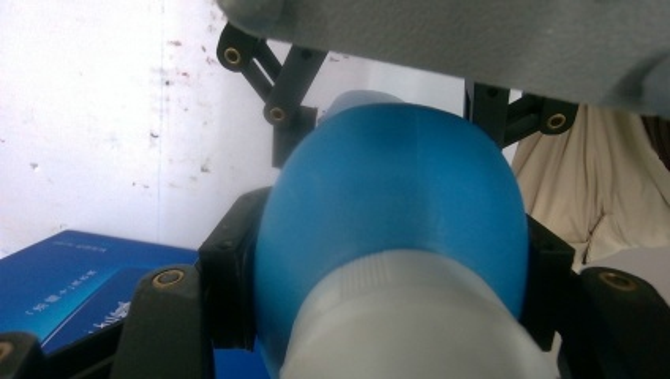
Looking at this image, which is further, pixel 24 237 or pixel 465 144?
pixel 24 237

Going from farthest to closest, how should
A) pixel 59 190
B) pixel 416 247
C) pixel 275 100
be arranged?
pixel 59 190, pixel 275 100, pixel 416 247

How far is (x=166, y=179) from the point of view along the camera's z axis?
0.989ft

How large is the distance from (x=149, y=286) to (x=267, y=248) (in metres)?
0.024

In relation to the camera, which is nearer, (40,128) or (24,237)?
(40,128)

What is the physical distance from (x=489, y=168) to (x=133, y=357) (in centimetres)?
7.4

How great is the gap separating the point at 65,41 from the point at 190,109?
112mm

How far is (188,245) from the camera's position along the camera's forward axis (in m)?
0.316

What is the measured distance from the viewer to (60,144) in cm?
29.8

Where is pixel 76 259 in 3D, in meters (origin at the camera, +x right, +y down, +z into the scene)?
(-0.206, 0.056, 0.272)

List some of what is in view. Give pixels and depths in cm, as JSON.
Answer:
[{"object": "blue shoulder", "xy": [395, 206], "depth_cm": 6.5}, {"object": "white cap", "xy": [410, 324], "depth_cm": 4.6}]

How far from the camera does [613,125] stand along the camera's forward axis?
37.0cm

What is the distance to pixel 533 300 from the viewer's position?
76mm

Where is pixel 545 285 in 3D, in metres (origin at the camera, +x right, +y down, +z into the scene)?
(0.047, 0.021, 0.075)

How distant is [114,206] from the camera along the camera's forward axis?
1.016ft

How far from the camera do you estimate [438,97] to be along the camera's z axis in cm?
27.8

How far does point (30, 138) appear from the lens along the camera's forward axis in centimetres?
29.7

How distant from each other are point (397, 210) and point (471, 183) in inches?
0.67
